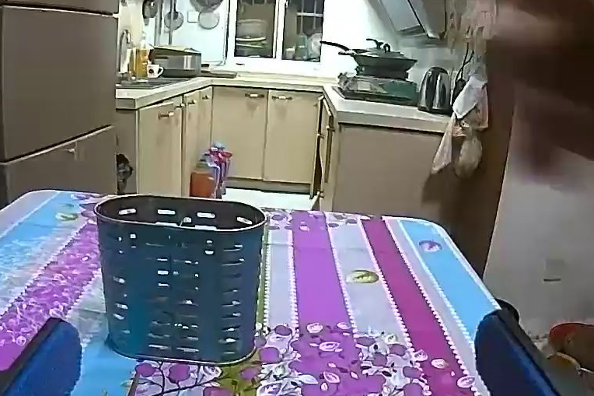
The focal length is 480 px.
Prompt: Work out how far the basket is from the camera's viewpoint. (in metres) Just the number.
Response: 0.396

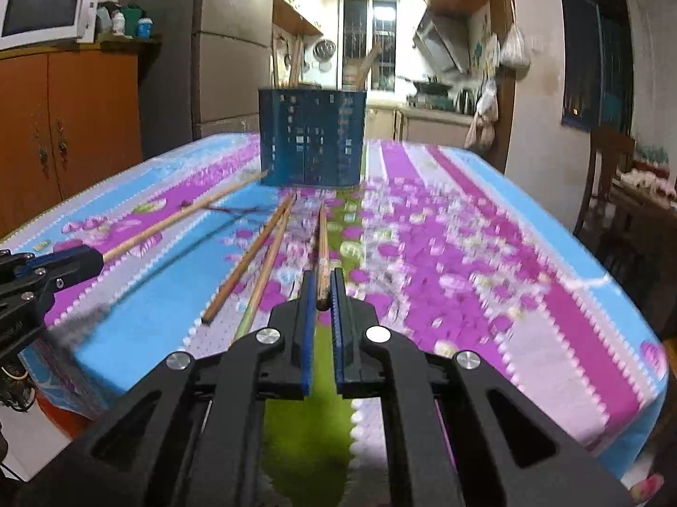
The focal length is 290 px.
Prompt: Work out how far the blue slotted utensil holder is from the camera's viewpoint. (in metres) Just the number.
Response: 0.373

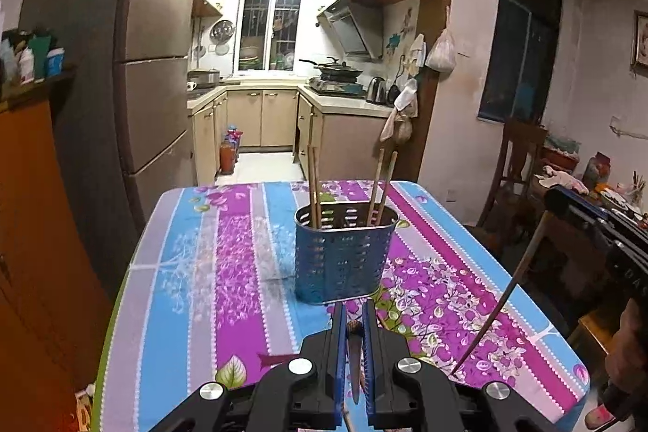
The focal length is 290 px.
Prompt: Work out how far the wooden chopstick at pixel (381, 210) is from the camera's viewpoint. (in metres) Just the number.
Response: 0.447

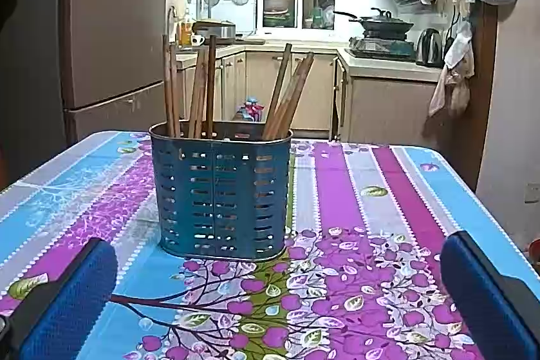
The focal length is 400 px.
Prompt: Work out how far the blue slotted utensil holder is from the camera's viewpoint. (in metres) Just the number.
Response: 0.405

